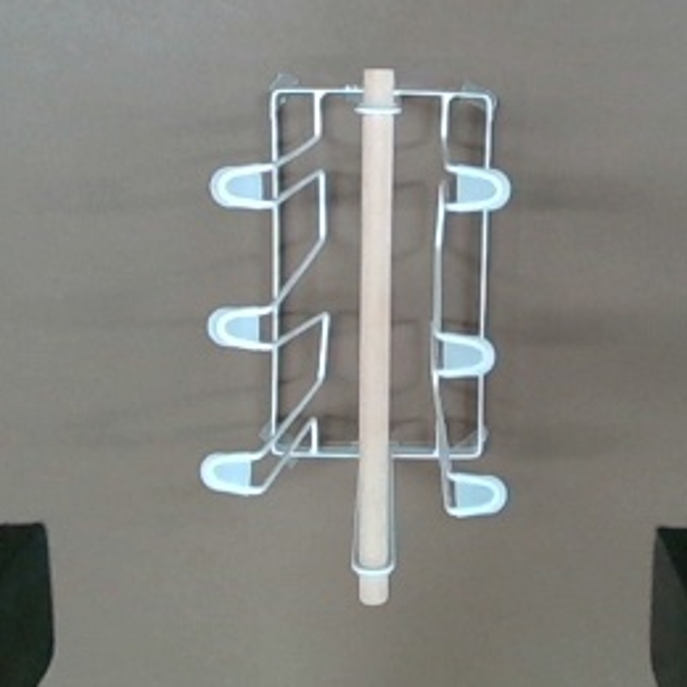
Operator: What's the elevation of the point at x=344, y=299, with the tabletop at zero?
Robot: Around 0.000 m
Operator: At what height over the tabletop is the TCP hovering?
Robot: Around 0.473 m
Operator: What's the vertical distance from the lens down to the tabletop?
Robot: Around 0.628 m
